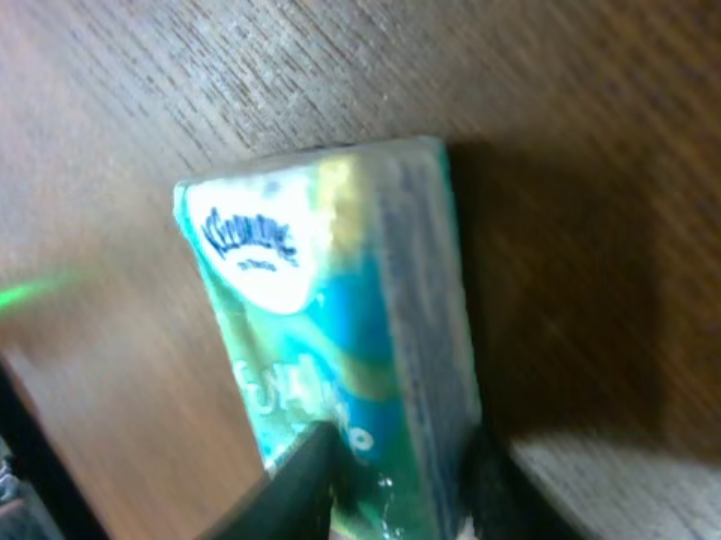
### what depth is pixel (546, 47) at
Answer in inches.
About 2.8 inches.

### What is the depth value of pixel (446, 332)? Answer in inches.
Estimated at 3.3 inches.

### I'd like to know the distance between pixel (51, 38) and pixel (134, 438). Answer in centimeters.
It's about 18.0 centimeters.

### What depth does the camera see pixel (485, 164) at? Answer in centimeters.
I'd estimate 8.4 centimeters.

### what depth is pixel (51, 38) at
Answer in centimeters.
17.0 centimeters or so.

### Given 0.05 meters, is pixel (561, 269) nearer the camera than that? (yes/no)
No

